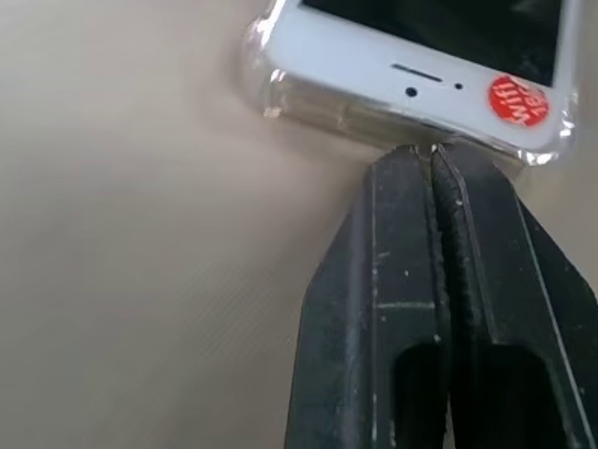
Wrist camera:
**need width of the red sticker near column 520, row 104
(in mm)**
11 mm

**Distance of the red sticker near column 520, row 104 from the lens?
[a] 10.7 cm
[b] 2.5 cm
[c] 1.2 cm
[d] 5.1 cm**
a

